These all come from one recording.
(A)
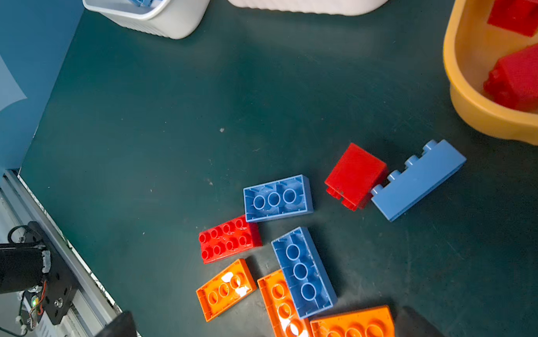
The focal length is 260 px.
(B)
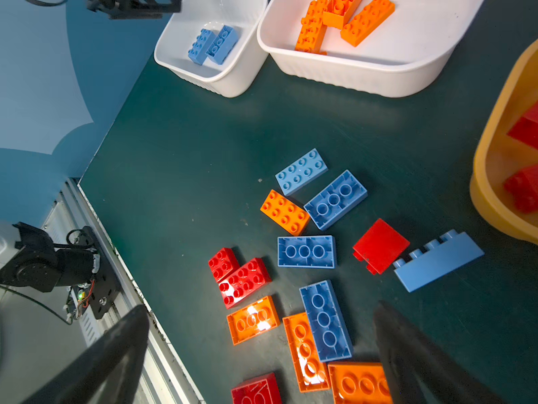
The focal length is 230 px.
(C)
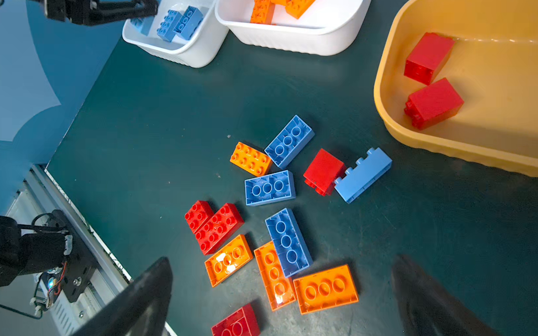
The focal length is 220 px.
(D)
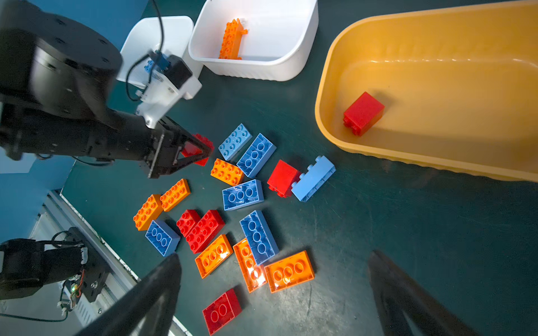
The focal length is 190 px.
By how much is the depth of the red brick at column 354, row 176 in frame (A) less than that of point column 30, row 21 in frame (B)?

0.187 m.

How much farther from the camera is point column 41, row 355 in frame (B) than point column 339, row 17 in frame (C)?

0.124 m.

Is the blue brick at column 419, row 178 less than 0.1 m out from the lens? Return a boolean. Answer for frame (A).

False

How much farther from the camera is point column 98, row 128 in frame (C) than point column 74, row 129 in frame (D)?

0.336 m.

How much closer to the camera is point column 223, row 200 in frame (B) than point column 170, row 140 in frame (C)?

0.063 m.

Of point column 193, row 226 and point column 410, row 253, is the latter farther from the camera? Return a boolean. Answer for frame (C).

False

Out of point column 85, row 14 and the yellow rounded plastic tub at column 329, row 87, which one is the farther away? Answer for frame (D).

Point column 85, row 14.

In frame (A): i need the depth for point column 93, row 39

0.526 m.

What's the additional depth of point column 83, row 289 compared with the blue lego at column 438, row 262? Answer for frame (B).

0.222 m.

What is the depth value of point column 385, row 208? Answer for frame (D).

0.243 m.

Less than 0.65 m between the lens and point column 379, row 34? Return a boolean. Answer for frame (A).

True

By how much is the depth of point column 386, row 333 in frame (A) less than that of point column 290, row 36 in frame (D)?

0.166 m.

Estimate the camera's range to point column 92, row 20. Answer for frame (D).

0.537 m.

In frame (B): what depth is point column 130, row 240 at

0.425 m.

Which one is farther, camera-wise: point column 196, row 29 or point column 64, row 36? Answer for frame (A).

Point column 64, row 36.

